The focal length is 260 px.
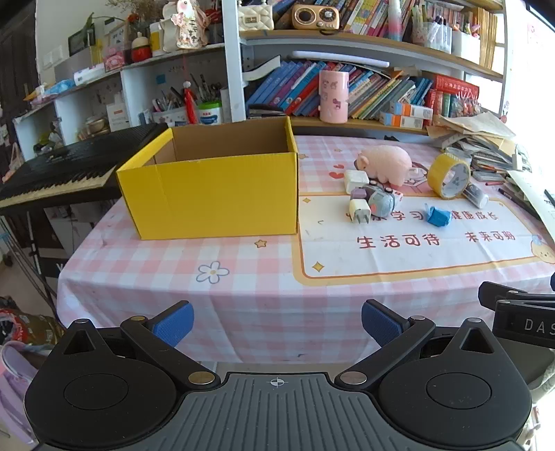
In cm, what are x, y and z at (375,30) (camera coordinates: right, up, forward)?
(30.1, 65.0, 57.1)

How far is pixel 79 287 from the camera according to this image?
29.6 cm

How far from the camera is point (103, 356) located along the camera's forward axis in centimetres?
6.0

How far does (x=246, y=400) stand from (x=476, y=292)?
34.9cm

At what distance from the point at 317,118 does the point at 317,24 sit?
309 mm

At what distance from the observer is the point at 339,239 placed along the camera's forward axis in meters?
0.346

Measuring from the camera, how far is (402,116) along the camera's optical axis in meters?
0.696

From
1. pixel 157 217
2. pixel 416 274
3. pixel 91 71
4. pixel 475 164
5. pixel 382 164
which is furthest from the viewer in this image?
pixel 91 71

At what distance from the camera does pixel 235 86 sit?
645 millimetres

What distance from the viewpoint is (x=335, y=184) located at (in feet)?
1.555

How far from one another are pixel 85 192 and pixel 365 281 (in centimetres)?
66.6

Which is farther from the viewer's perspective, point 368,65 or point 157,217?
point 368,65

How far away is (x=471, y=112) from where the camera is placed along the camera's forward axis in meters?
0.635

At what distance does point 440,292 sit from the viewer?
10.53 inches

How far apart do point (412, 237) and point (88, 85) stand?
4.200 feet

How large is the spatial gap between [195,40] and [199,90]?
10.41 inches

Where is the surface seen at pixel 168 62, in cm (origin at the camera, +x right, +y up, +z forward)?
(-45.5, 72.8, 81.6)

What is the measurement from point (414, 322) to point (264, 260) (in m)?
0.241

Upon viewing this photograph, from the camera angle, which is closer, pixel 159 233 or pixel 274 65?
pixel 159 233

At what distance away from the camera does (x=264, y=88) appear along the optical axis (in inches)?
28.52

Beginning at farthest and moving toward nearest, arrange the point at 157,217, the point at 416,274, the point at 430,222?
the point at 430,222
the point at 157,217
the point at 416,274

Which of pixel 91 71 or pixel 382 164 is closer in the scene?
pixel 382 164

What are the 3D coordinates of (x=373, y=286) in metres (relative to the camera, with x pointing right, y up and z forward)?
(0.107, -0.054, 0.279)
